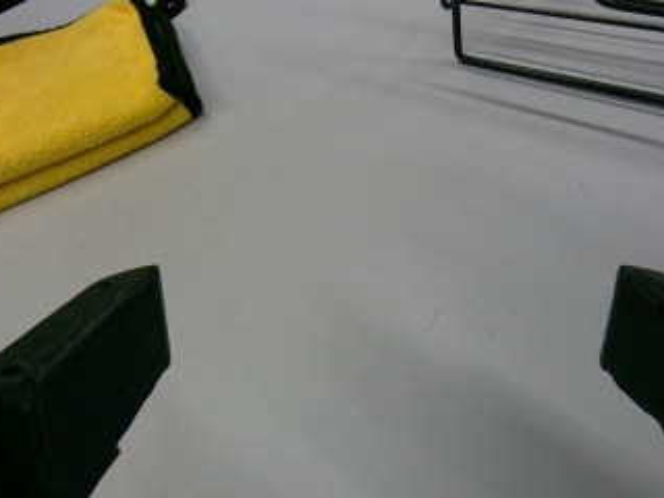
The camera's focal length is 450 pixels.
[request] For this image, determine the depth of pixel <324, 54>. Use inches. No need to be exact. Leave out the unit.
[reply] 11
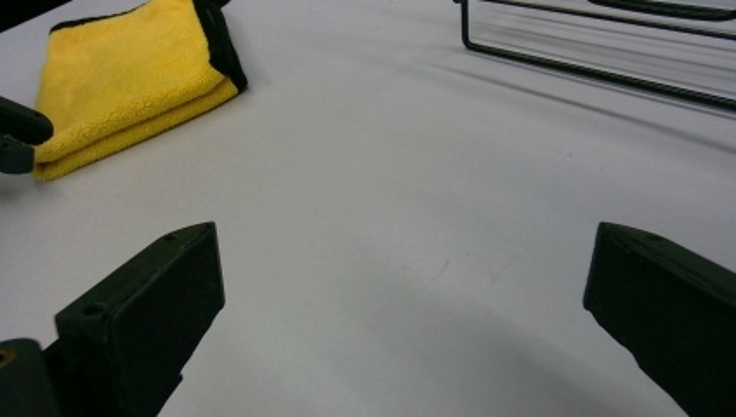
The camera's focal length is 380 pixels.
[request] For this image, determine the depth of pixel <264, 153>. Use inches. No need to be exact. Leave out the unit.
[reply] 9
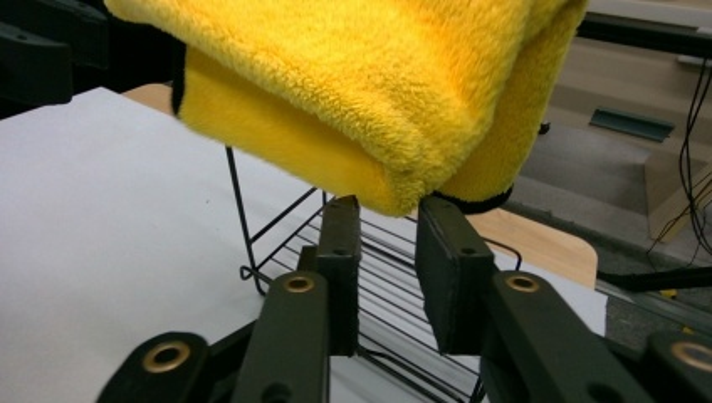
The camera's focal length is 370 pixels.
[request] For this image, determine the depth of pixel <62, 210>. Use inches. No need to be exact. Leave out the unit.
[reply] 16
